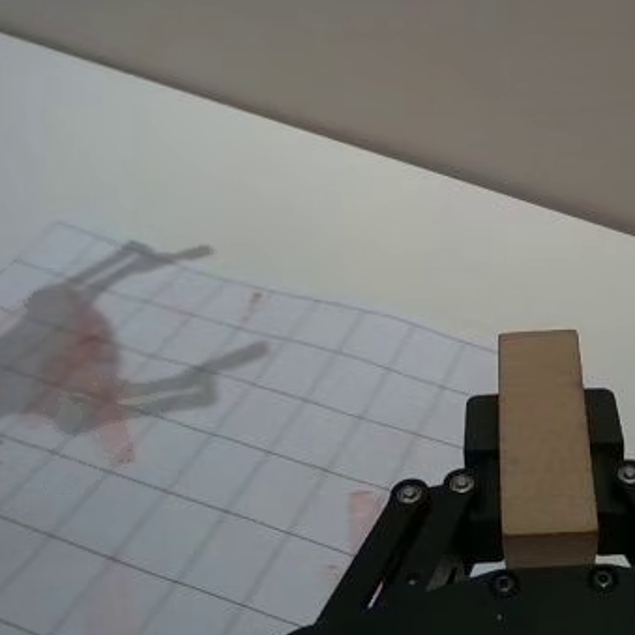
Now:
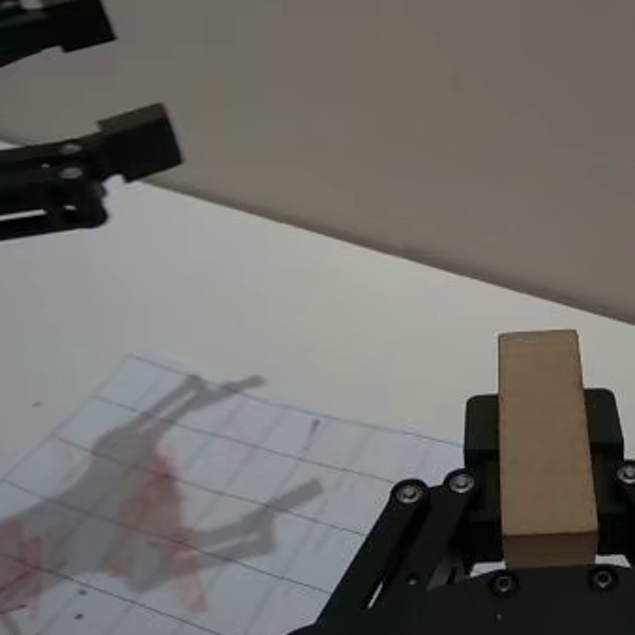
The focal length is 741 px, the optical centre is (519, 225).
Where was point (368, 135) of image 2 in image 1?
[325, 12]
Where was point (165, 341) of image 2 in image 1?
[98, 212]
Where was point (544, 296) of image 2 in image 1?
[499, 192]
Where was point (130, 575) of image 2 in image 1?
[51, 427]
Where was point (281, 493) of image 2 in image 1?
[218, 357]
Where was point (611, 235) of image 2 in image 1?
[572, 125]
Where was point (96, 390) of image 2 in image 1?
[20, 254]
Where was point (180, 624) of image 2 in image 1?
[105, 475]
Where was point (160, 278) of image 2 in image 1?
[94, 152]
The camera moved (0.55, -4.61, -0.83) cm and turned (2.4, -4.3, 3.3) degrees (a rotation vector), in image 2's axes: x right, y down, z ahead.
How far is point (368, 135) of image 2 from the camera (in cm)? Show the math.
Match in image 1: (325, 12)
Lens distortion: small
Corrected for the turn = (325, 12) rotated by (-2.4, 4.3, -3.3) degrees = (374, 58)
Shift in y = 58 - 135 = -77 px
Pixels from centre = 58 - 225 = -167 px
Depth = (focal length * move down - pixels from centre * move ahead) / shift = (741 * (-4.61) - (-167) * (-0.83)) / (-77) = (-3416.01 - 138.61) / (-77) = -3554.62 / (-77) = 46.2 cm
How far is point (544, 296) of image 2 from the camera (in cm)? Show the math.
Match in image 1: (499, 192)
Lens distortion: small
Corrected for the turn = (499, 192) rotated by (-2.4, 4.3, -3.3) degrees = (554, 223)
Shift in y = 223 - 296 = -73 px
Pixels from centre = 223 - 225 = -2 px
Depth = (focal length * move down - pixels from centre * move ahead) / shift = (741 * (-4.61) - (-2) * (-0.83)) / (-73) = (-3416.01 - 1.66) / (-73) = -3417.67 / (-73) = 46.8 cm
